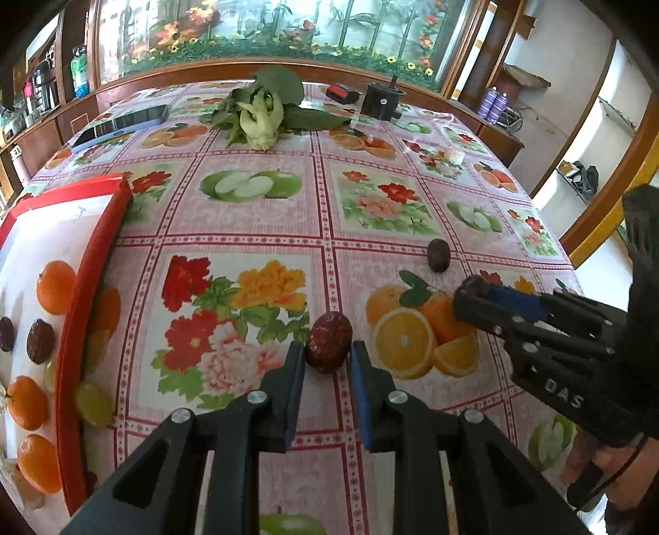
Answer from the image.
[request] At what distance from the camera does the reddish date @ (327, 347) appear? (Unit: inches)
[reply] 4.4
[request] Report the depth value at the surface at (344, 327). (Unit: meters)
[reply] 0.118
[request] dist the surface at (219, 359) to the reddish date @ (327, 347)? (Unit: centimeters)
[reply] 5.7
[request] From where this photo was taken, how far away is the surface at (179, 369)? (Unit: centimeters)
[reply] 11.0
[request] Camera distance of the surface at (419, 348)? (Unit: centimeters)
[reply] 14.5
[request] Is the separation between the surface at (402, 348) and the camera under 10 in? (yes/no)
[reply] yes
